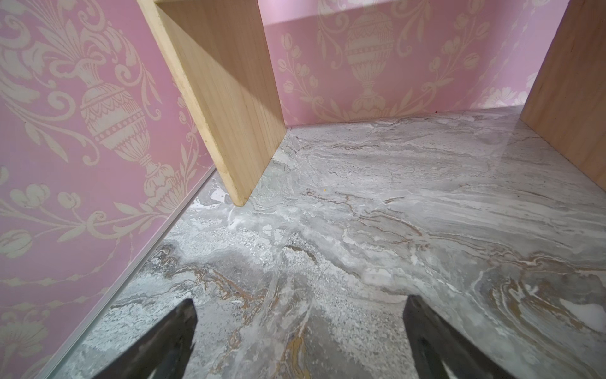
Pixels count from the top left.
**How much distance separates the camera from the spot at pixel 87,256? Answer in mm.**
approximately 259 mm

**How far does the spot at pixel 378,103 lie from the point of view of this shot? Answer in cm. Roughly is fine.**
approximately 42 cm

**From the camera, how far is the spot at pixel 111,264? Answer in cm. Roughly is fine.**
approximately 28 cm

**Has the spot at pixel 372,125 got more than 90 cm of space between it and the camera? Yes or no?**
no

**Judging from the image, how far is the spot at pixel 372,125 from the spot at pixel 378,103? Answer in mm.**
approximately 70 mm

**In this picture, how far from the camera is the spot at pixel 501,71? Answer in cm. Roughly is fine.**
approximately 35 cm

